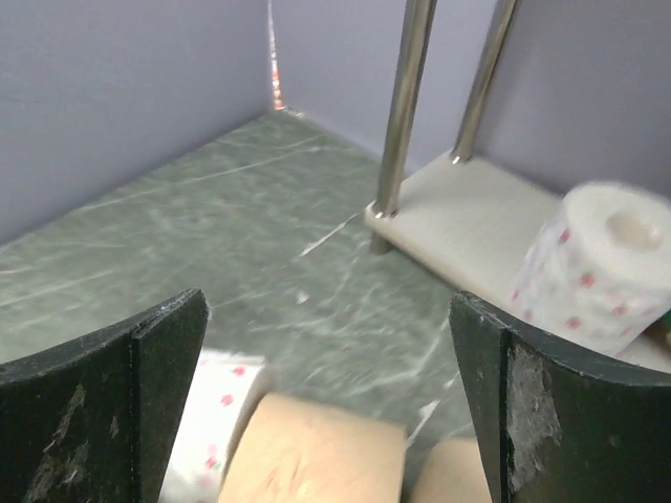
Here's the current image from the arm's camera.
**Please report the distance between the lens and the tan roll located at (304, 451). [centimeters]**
The tan roll located at (304, 451) lies at roughly 26.5 centimetres from the camera.

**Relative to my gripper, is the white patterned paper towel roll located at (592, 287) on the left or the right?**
Compared with the jaws, the white patterned paper towel roll located at (592, 287) is off to the right.

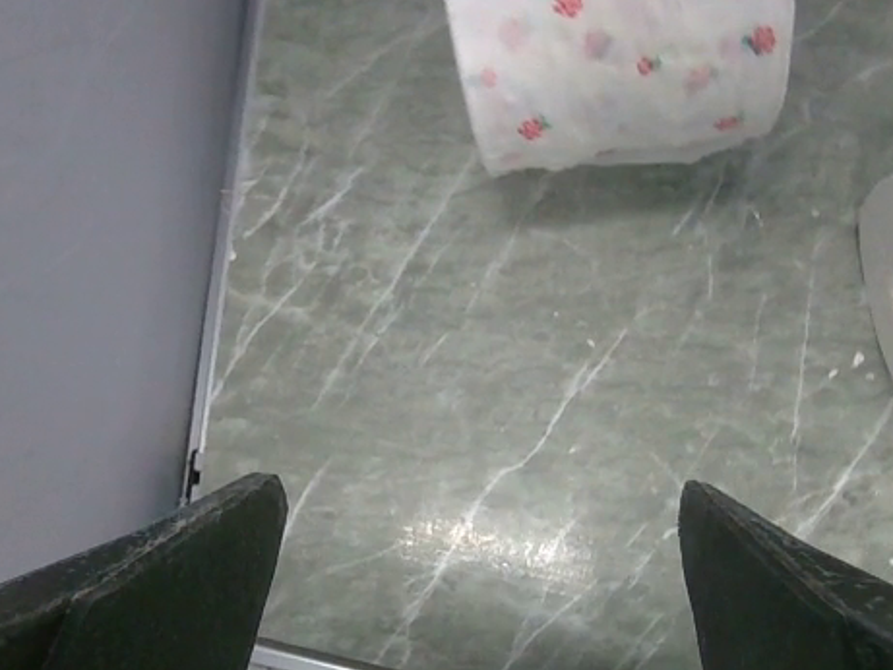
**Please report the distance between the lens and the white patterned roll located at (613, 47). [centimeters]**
The white patterned roll located at (613, 47) lies at roughly 25.5 centimetres from the camera.

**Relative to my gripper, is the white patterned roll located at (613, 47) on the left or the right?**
Compared with the jaws, the white patterned roll located at (613, 47) is off to the right.

